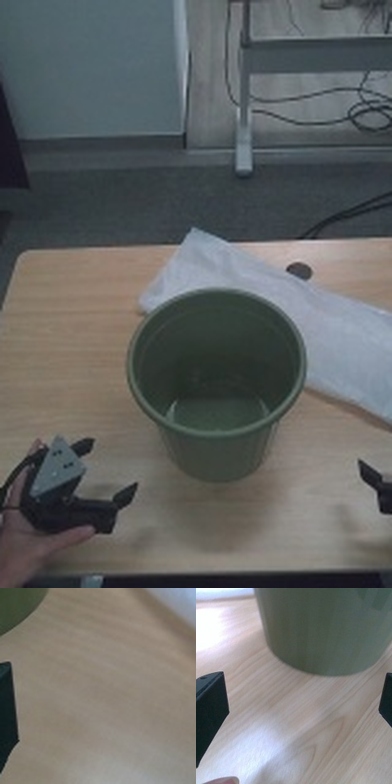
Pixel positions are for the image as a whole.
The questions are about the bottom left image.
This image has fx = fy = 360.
Along the camera's viewing axis, the surface at (x=98, y=647) is 219mm out.
The Euclidean distance from the surface at (x=154, y=726) to the surface at (x=98, y=647) measures 65mm.
Comparing the surface at (x=35, y=729) and the surface at (x=48, y=624), the smaller distance from the camera belongs to the surface at (x=35, y=729).
The camera sees the surface at (x=165, y=730) at a depth of 176mm.
The camera sees the surface at (x=154, y=726) at a depth of 179mm.
The estimated depth of the surface at (x=61, y=694) from the camera is 196mm.
The 3D distance between the surface at (x=35, y=729) and the surface at (x=123, y=708) comes to 46mm.
The surface at (x=123, y=708) sits 188mm from the camera.
